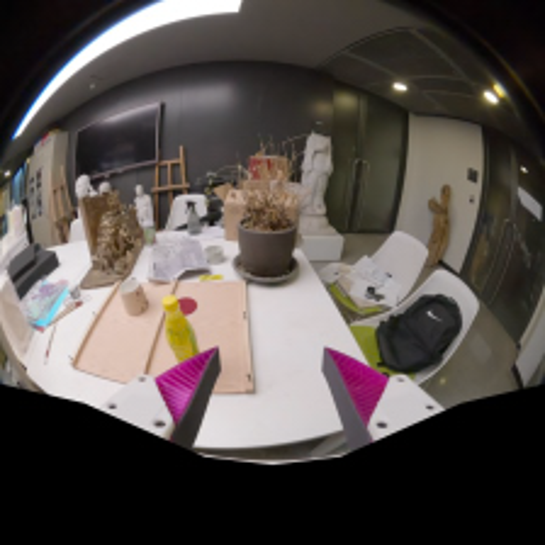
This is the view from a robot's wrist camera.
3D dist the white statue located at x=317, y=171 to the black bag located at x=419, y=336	209.5 centimetres
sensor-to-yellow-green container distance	36.5 centimetres
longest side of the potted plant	33.5 centimetres
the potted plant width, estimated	20.1 centimetres
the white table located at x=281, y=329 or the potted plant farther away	the potted plant
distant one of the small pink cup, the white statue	the white statue
